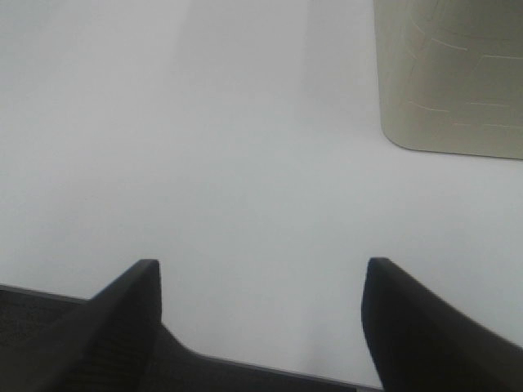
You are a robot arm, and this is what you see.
For a straight-on approach to the beige basket at (449, 73), shift the end effector 15 cm to the right and 4 cm up.
The range from the camera to the beige basket at (449, 73) is 32 cm.
